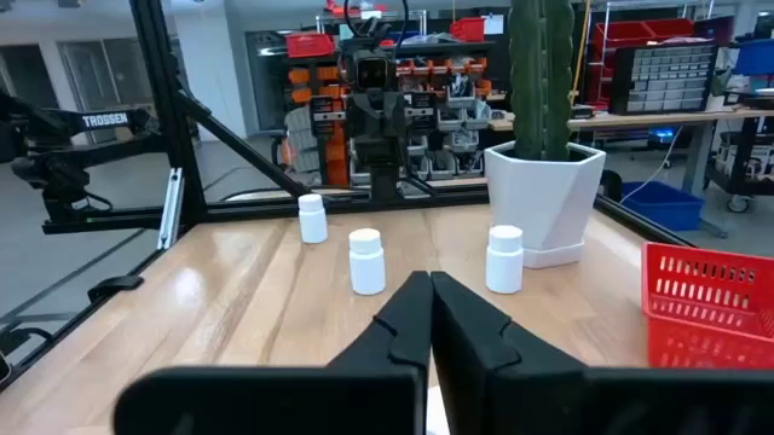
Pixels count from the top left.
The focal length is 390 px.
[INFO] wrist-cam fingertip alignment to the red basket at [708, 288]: Right 12.2 inches, down 5.7 inches
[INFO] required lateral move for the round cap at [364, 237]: Left
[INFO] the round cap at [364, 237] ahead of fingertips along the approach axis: 12.3 inches
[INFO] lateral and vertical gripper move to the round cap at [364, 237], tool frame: Left 1.5 inches, down 4.7 inches
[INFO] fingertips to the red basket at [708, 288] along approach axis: 9.7 inches
